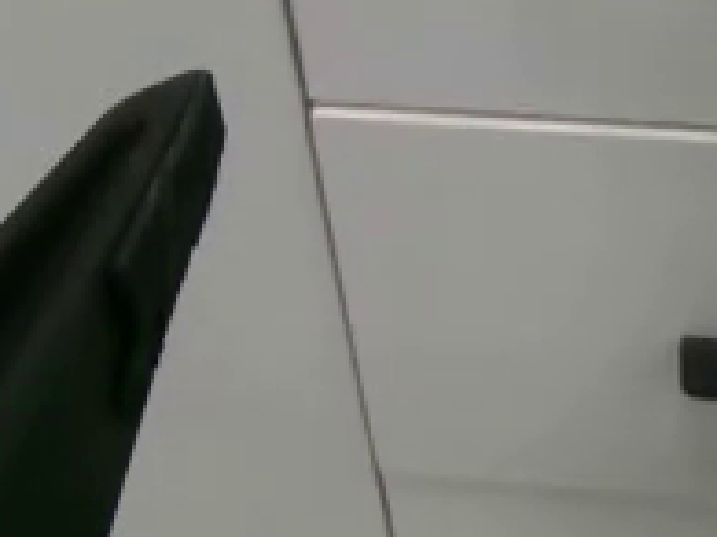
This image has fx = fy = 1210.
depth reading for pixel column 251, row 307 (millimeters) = 497
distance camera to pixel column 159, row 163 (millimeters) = 117
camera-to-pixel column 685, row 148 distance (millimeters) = 390
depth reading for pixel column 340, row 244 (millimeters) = 461
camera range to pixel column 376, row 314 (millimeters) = 483
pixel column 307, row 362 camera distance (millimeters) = 515
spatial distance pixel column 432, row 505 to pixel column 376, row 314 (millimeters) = 131
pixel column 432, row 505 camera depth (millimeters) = 573
